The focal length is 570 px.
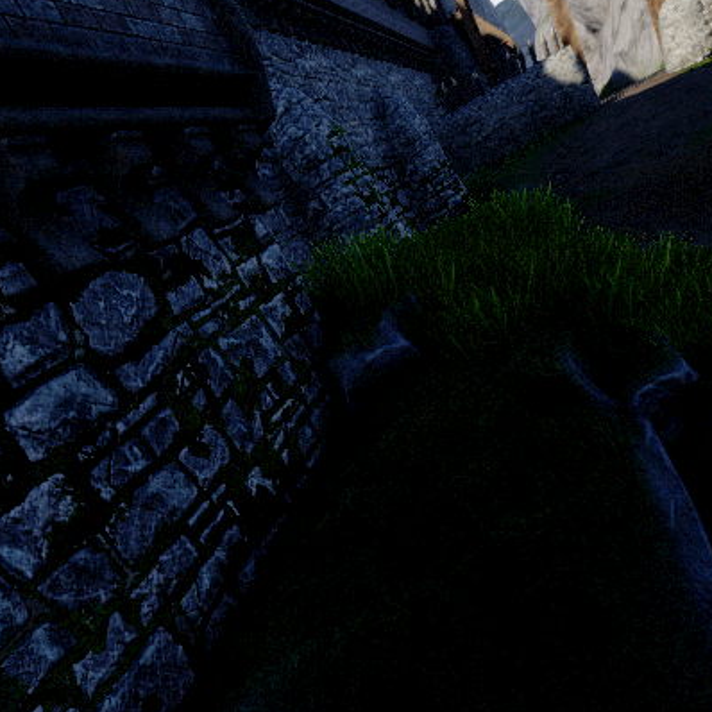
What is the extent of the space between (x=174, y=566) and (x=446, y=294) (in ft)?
14.5

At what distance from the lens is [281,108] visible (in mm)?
14324

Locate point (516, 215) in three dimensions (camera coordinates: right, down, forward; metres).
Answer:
(2.75, -2.32, 9.75)

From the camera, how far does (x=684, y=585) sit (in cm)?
326

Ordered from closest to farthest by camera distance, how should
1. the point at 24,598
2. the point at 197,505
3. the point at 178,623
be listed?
the point at 24,598
the point at 178,623
the point at 197,505

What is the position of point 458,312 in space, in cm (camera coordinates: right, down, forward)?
(115, -45, 627)

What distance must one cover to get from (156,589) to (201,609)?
0.41 meters

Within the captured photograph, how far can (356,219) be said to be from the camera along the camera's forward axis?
14.5m

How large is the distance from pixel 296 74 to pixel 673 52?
19355 mm

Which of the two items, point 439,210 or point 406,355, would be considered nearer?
point 406,355

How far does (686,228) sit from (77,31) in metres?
11.2

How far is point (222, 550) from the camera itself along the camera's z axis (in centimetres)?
448

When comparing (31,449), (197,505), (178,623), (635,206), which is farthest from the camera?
(635,206)

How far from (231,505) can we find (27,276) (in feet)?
7.16

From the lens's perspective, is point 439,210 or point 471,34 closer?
point 439,210

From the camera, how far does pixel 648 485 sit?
3893 mm

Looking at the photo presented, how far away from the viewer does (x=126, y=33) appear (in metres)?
5.19

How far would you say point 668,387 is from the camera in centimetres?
498

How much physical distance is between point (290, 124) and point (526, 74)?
19.1m

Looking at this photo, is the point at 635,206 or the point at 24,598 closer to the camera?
the point at 24,598

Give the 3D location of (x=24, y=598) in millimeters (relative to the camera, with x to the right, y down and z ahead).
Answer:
(-1799, 1344, 3202)

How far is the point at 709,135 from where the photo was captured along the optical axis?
1452 cm

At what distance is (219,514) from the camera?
460cm
